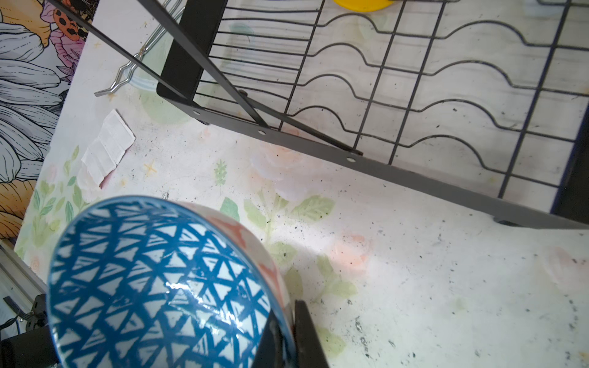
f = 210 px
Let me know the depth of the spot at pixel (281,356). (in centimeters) 6.4 cm from the camera.
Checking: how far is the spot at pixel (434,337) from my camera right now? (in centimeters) It's roughly 19.5 cm from the lens.
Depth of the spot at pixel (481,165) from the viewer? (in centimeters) 17.8 cm.
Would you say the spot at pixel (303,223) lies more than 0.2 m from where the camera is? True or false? True.
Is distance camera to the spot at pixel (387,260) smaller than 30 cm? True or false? True.
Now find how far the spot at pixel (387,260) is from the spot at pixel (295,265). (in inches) It comes to 3.9 in.
